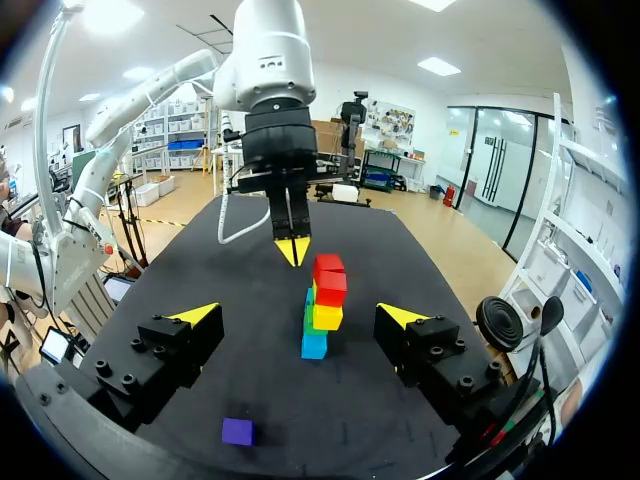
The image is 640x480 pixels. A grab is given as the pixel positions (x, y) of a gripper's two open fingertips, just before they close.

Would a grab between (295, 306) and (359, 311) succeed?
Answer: Yes

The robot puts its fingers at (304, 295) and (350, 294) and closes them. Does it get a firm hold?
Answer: Yes

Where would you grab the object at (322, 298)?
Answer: [[306, 290], [349, 292]]

